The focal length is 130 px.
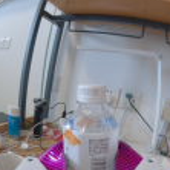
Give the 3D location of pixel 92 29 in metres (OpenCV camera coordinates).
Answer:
(0.034, -0.253, 0.578)

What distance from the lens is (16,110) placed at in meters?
0.395

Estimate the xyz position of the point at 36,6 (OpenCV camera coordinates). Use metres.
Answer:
(-0.327, -0.513, 0.728)

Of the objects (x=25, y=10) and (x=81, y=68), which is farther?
(x=25, y=10)

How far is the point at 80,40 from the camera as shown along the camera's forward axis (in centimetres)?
60.6

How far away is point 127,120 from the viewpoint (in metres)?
0.532

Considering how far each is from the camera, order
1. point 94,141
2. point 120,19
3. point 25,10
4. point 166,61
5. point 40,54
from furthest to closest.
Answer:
point 25,10 > point 40,54 > point 166,61 > point 120,19 > point 94,141

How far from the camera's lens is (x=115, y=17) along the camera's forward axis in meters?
0.422

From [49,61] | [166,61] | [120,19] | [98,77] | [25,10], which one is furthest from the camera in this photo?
[25,10]

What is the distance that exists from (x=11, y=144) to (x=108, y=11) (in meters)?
0.562

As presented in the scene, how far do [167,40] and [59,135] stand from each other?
0.551 m

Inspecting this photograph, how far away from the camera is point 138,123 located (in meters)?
0.517

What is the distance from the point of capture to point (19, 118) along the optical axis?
0.406m

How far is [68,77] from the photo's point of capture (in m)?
0.636

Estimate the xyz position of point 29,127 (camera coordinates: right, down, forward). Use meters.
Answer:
(-0.236, 0.182, 0.517)

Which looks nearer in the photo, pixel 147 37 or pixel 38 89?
pixel 147 37

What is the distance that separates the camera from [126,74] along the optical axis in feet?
1.743

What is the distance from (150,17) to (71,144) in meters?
0.443

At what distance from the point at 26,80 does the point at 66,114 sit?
0.838ft

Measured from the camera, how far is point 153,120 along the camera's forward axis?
49.0cm

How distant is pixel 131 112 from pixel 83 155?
0.474 metres

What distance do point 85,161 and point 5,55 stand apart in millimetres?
987

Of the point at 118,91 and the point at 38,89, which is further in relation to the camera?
the point at 38,89
